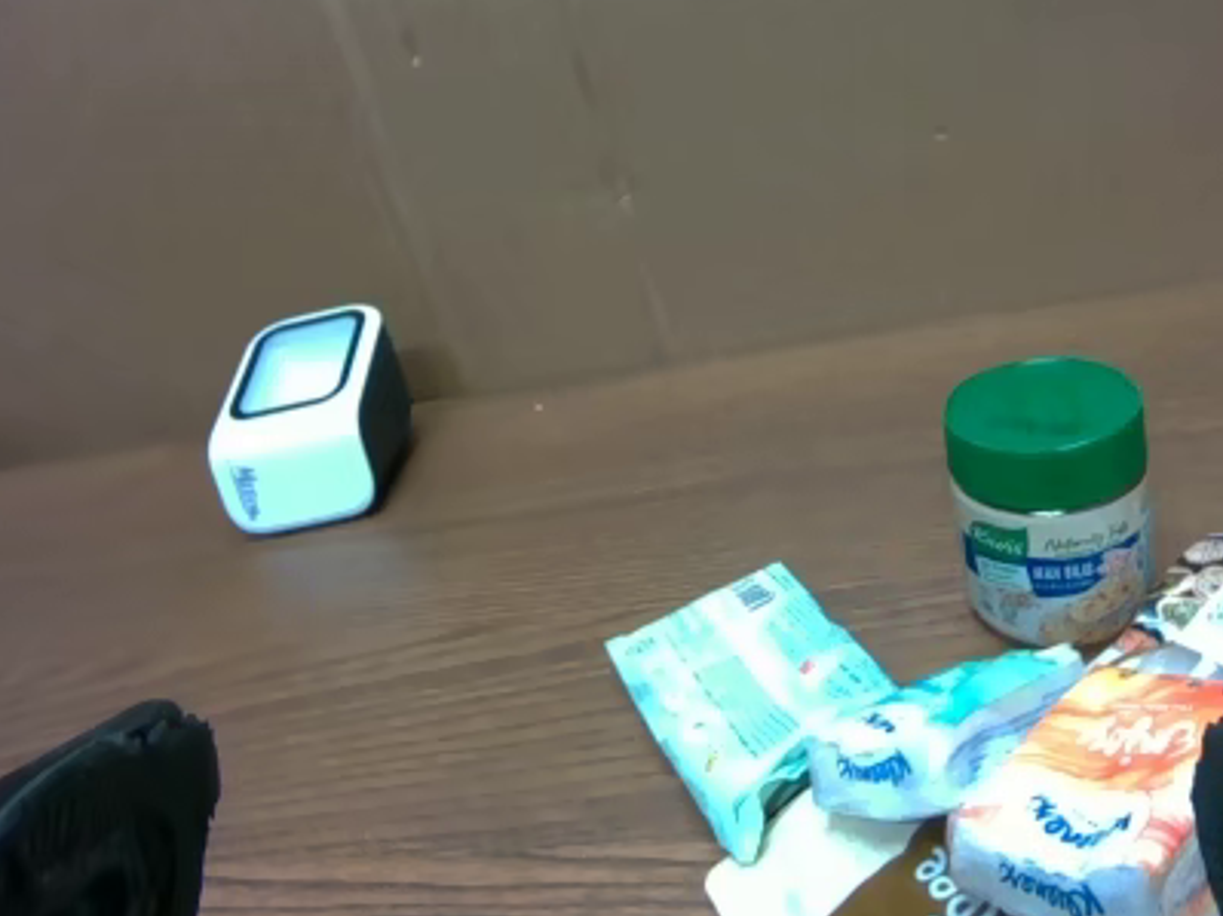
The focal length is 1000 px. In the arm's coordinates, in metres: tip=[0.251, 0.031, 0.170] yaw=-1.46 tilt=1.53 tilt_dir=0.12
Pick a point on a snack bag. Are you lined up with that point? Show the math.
Snack bag: pixel (1077, 856)
Spot straight below the gripper: below the picture
Gap right in the picture ≈ 0.048 m
Gap up in the picture ≈ 0.072 m
Picture right, in the arm's axes = (cos(yaw), sin(yaw)) = (cos(-1.46), sin(-1.46)) = (0.111, -0.994)
Picture up, in the arm's axes = (-sin(yaw), cos(yaw)) = (0.994, 0.111)
Move = gap right × picture right + gap up × picture up = 0.048 × (0.111, -0.994) + 0.072 × (0.994, 0.111) = (0.077, -0.040) m
Goal = tip + move = (0.251, 0.031) + (0.077, -0.040) = (0.328, -0.009) m
Distance to move = √(0.077² + (-0.040)²) = 0.087 m
Lined up (within 0.02 m)? 0.087 ≥ 0.02, so no
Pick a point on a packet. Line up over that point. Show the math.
Packet: pixel (743, 669)
Spot straight below the gripper: below the picture
Gap right in the picture ≈ -0.032 m
Gap up in the picture ≈ 0.194 m
Picture right, in the arm's axes = (cos(yaw), sin(yaw)) = (cos(-1.46), sin(-1.46)) = (0.111, -0.994)
Picture up, in the arm's axes = (-sin(yaw), cos(yaw)) = (0.994, 0.111)
Move = gap right × picture right + gap up × picture up = -0.032 × (0.111, -0.994) + 0.194 × (0.994, 0.111) = (0.189, 0.053) m
Goal = tip + move = (0.251, 0.031) + (0.189, 0.053) = (0.440, 0.084) m
Distance to move = √(0.189² + 0.053²) = 0.196 m
Lined up before moving (within 0.02 m)? 0.196 ≥ 0.02, so no
